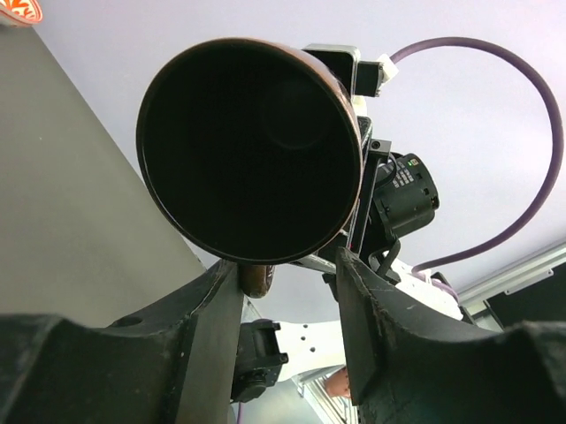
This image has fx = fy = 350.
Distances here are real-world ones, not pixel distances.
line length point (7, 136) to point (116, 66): 314 mm
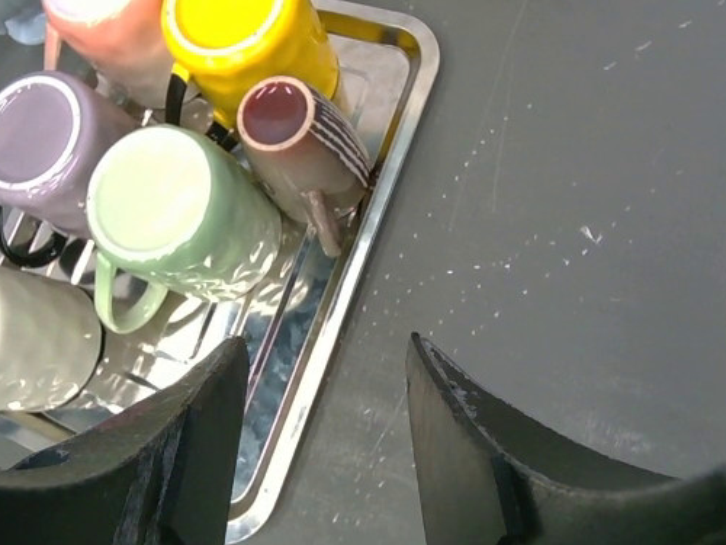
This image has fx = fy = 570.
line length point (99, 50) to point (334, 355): 232 mm
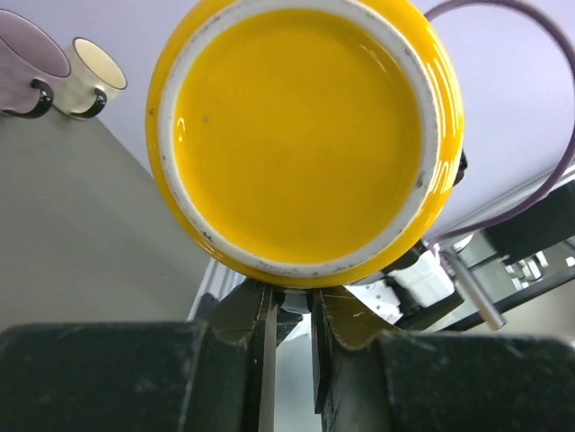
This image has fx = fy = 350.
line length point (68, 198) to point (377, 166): 468 mm
